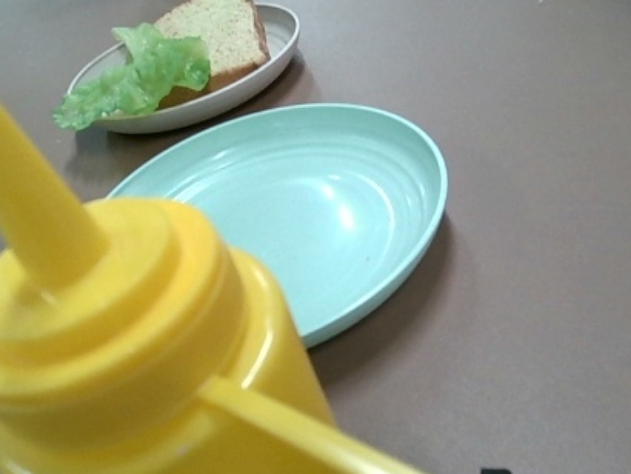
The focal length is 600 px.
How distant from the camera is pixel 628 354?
217 millimetres

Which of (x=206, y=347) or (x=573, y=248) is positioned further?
(x=573, y=248)

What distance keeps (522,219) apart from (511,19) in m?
0.243

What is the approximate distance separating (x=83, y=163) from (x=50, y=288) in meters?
0.412

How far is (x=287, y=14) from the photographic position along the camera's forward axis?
1.707 feet

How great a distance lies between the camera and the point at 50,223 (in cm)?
7.4

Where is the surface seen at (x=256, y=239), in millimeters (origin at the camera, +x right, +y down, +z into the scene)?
(-31, 2, 323)

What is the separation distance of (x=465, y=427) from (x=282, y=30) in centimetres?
40.7

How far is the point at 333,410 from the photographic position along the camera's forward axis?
0.766ft

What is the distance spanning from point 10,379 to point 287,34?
0.480m

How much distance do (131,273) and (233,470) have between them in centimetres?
2.9

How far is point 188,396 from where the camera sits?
0.245 feet

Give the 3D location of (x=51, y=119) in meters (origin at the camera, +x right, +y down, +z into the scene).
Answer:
(-0.232, -0.103, 0.542)

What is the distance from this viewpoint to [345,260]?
0.954 ft

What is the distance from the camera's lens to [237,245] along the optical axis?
0.322 meters

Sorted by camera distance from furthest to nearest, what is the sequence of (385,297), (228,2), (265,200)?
(228,2), (265,200), (385,297)

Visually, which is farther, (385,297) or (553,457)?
(385,297)

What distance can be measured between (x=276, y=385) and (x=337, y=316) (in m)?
0.150

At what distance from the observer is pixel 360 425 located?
225mm

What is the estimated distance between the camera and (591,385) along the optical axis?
8.32 inches

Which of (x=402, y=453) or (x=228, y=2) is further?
(x=228, y=2)

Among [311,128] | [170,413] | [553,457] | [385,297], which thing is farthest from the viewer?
[311,128]

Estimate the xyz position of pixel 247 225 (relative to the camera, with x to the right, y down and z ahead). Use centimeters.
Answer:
(-3.7, -0.6, 33.4)
